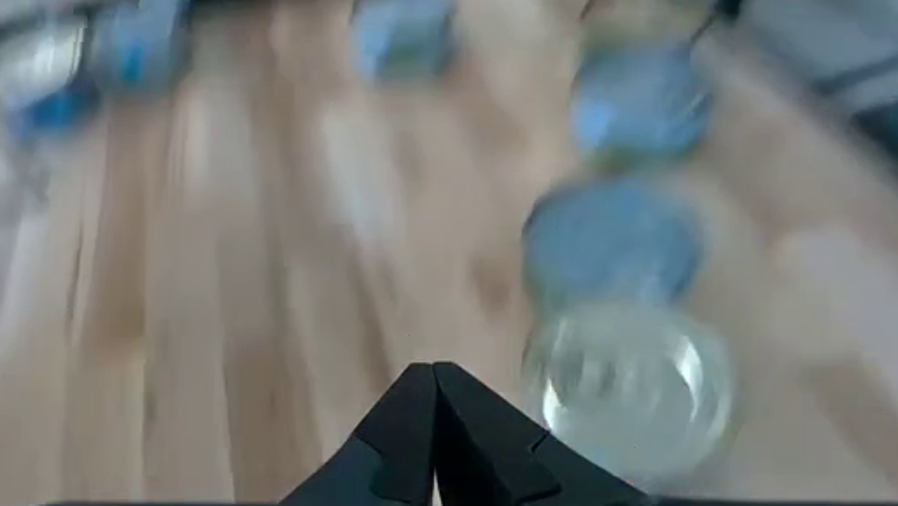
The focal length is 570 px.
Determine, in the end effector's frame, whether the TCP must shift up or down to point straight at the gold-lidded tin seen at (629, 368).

down

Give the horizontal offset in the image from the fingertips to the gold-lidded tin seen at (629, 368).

0.092 m right

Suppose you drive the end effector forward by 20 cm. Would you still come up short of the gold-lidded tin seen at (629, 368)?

no

